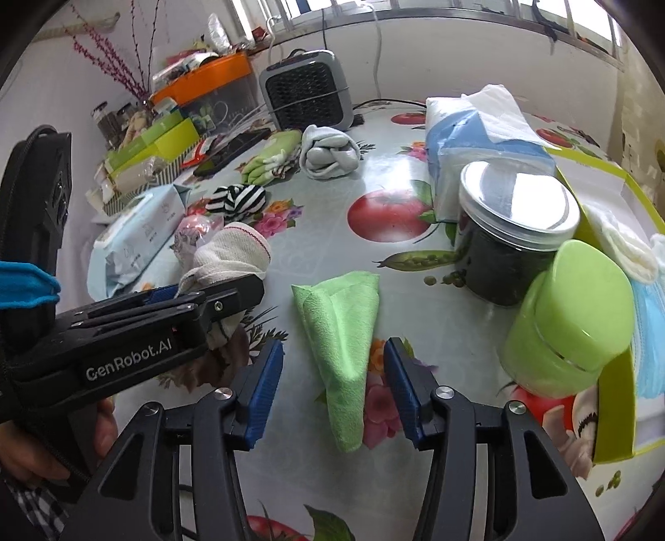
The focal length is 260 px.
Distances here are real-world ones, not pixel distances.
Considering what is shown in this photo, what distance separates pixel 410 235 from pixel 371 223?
0.107 ft

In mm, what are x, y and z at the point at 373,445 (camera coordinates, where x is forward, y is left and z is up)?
(100, -20, -77)

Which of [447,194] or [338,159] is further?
[338,159]

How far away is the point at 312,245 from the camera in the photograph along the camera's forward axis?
0.628ft

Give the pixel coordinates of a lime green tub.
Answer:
(574, 316)

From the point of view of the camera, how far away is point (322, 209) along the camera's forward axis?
21.7 cm

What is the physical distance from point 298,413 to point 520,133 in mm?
225

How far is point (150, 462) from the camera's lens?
0.133 feet

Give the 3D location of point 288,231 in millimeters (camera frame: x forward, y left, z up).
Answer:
(210, 35, 40)

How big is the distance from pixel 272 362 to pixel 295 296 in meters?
0.064

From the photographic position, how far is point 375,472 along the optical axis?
0.092 metres

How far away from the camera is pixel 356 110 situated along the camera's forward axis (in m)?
0.396

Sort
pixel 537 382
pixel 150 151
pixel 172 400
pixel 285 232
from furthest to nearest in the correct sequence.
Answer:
pixel 150 151
pixel 285 232
pixel 172 400
pixel 537 382

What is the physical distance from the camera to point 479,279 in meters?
0.127

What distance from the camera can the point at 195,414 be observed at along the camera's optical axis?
62 millimetres

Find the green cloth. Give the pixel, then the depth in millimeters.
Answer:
(345,329), 123 millimeters

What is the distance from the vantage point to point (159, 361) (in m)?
0.067

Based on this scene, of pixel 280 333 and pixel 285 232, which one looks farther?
pixel 285 232

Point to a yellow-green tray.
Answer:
[615,400]

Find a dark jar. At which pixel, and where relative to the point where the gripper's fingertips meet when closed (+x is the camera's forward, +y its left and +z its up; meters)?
(513, 233), offset (-0.041, -0.078, 0.056)

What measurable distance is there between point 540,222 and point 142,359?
160 mm
